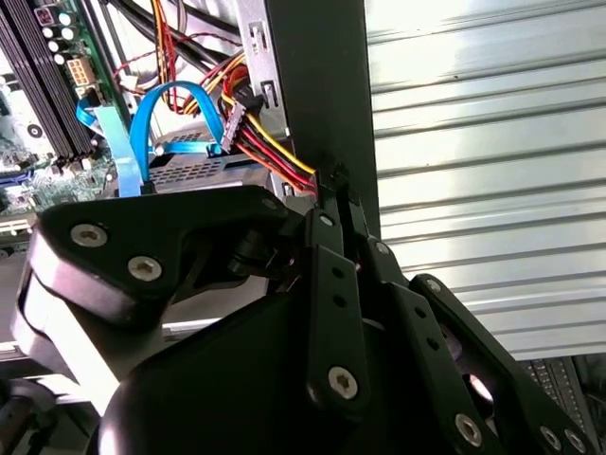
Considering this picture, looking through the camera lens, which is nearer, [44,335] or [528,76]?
[44,335]

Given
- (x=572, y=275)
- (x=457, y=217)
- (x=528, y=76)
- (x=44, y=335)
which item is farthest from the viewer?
(x=572, y=275)

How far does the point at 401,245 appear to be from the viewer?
0.406 metres

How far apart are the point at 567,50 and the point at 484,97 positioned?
0.069m

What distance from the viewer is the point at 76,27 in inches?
11.08

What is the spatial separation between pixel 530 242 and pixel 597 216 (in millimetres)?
68

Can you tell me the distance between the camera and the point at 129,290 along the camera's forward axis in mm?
68

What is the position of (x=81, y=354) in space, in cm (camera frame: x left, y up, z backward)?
(4.1, -2.4, -7.0)

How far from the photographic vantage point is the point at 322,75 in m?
0.150

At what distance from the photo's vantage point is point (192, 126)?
0.329 metres

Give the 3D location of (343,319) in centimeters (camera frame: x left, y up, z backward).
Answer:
(-0.9, -2.0, -7.9)

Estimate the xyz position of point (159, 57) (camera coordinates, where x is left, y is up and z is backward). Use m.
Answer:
(0.092, 0.109, -0.240)

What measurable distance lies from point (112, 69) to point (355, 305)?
0.312 meters

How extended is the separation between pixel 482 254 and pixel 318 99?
0.332 metres

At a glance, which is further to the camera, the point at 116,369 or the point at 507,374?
the point at 507,374

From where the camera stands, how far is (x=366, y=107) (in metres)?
0.156

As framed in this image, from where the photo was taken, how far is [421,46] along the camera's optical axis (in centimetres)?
30.3

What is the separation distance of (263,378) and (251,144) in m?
0.120

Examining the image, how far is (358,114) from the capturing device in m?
0.158

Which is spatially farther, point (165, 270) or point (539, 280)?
point (539, 280)

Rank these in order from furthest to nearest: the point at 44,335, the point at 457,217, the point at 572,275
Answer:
the point at 572,275, the point at 457,217, the point at 44,335

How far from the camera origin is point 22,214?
1.198 feet

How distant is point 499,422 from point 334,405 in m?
0.052
